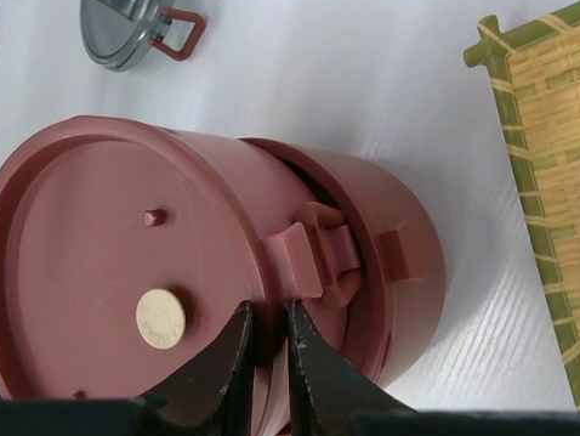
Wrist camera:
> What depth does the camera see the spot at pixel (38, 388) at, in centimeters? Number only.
19.6
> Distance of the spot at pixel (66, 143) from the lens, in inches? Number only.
6.6
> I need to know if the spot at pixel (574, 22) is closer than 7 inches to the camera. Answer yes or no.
No.
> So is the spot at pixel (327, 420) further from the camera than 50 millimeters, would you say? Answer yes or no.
Yes.
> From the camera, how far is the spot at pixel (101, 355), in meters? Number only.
0.179
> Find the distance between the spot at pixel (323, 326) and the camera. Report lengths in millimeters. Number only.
158
